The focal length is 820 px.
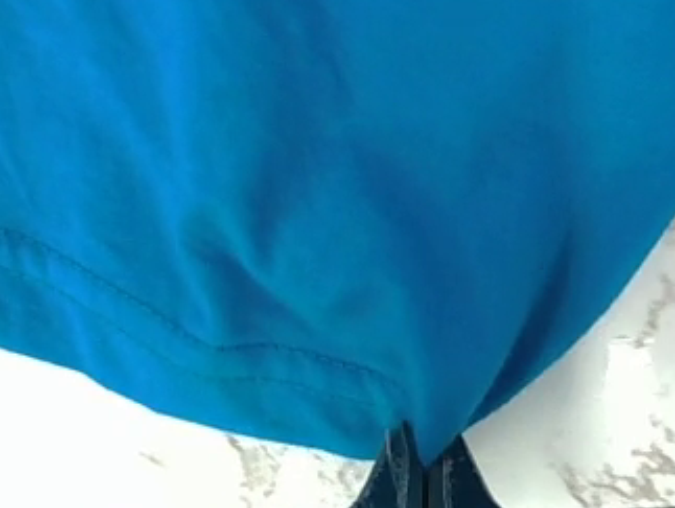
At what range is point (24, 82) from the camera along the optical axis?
0.145 meters

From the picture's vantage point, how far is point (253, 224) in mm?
138

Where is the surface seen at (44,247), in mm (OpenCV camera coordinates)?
(-51, -1, 152)

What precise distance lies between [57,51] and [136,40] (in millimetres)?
14

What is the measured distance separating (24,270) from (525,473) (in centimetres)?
9.8

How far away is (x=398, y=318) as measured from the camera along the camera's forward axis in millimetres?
137

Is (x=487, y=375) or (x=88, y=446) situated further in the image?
(x=88, y=446)

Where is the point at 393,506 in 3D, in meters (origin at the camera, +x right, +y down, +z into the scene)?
(0.007, 0.032, 0.102)

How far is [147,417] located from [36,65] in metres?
0.065

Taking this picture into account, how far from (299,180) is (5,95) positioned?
52mm

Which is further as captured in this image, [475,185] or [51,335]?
[51,335]

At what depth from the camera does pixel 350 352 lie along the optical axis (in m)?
0.143

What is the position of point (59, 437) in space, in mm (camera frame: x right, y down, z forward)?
(-54, 36, 164)

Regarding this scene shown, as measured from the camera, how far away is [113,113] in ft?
0.466

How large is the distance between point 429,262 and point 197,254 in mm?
39

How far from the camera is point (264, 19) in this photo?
13.2 centimetres

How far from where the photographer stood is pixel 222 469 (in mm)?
159

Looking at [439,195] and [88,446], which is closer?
[439,195]

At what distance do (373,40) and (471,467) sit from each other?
0.223ft

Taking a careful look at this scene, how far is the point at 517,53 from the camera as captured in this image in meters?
0.128

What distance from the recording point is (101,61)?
0.462 ft
